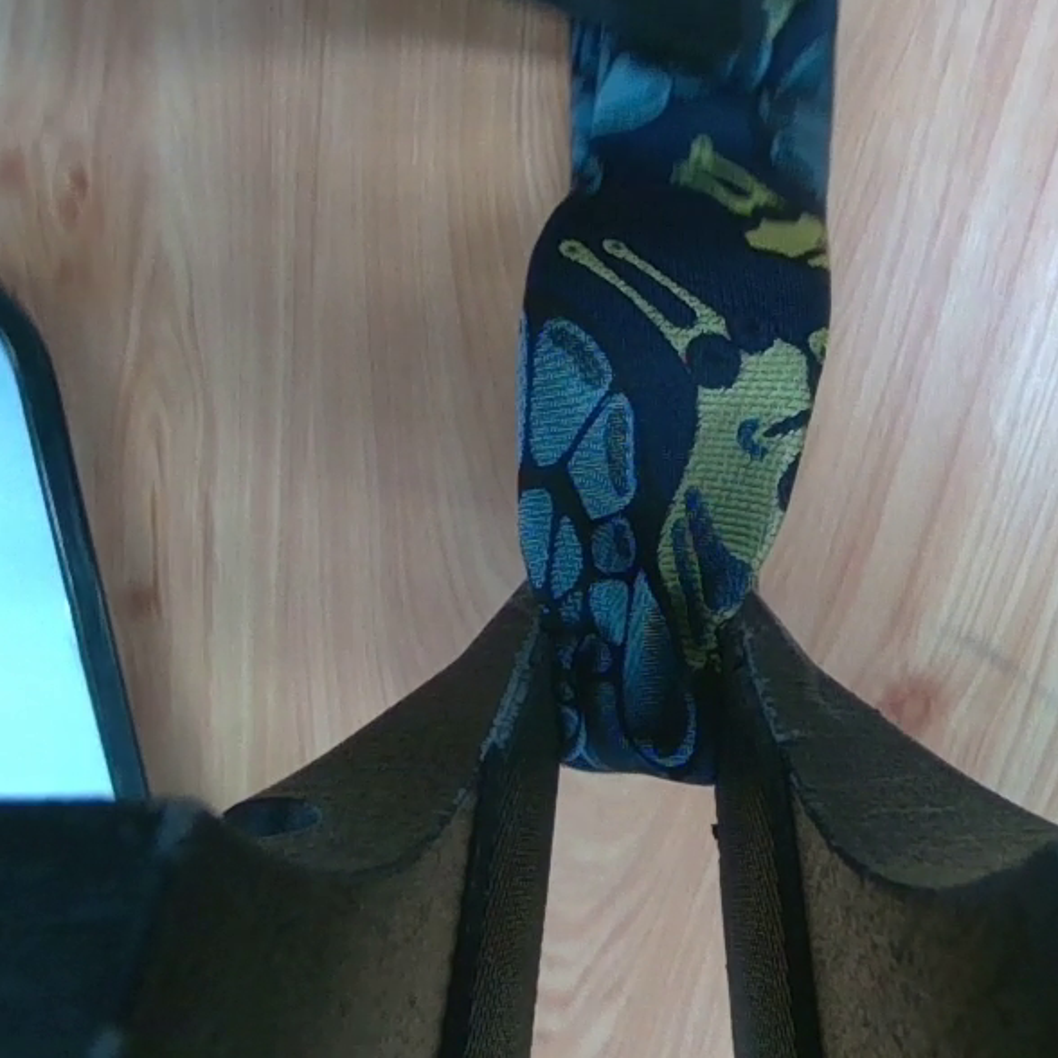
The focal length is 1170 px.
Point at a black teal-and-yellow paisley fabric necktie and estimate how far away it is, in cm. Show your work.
Location: (673, 340)
Opposite edges: (527, 278), (827, 293)
Size in the image = √((827 − 527)² + (293 − 278)²) = 300 px
True size ≈ 3.4 cm
Distance = focal length × true size ÷ size in the image = 1170 × 3.4 ÷ 300 = 13.3 cm
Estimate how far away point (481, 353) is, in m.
0.195
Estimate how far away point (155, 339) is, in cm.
19.8
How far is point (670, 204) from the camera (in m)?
0.140
